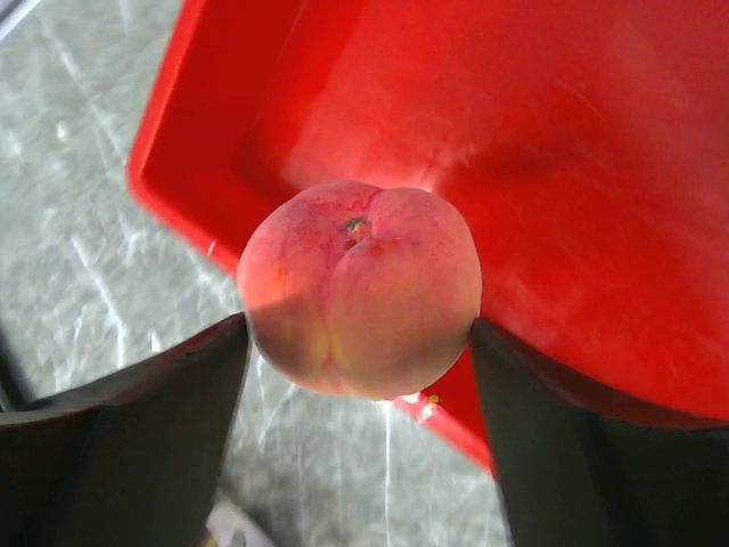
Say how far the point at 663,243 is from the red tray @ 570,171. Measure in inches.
About 2.5 inches.
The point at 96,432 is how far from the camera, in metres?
About 0.070 metres.
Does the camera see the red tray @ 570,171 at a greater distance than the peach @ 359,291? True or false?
True.
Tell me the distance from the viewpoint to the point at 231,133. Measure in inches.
About 11.5 inches.
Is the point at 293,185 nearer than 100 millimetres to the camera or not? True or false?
False.
